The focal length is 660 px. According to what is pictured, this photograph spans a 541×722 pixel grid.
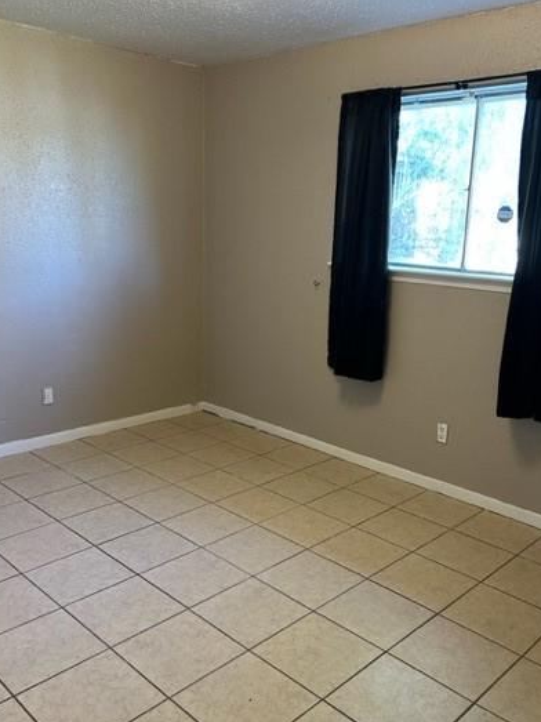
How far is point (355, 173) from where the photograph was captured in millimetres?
3587

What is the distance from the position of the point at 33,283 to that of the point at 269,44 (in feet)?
6.39

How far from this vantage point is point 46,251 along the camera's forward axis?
12.9 ft

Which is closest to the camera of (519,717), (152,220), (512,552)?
(519,717)

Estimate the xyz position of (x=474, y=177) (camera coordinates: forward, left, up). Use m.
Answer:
(3.22, -1.00, 0.90)

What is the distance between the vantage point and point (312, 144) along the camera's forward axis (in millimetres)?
3883

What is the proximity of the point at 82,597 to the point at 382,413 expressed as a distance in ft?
6.41

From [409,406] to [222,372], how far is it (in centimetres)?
160

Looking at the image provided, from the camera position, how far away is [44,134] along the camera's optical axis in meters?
3.82

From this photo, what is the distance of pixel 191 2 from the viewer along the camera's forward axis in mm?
3078

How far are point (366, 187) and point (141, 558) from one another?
2.21m

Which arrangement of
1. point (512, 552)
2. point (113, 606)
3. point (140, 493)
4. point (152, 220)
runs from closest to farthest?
point (113, 606) < point (512, 552) < point (140, 493) < point (152, 220)

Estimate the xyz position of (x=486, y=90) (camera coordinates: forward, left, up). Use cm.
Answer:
(309, -102, 128)

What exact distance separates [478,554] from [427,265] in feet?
4.92

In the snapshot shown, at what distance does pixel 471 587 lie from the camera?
2622 mm

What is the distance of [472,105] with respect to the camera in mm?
3193

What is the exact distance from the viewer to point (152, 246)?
445 centimetres

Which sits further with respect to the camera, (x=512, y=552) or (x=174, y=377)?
(x=174, y=377)

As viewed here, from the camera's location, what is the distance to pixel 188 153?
4524 mm

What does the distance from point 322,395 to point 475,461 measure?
1074 mm

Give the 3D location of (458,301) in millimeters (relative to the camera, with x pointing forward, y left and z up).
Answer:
(3317, -959, 302)

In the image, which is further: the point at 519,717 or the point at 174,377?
the point at 174,377

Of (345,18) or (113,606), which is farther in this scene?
(345,18)
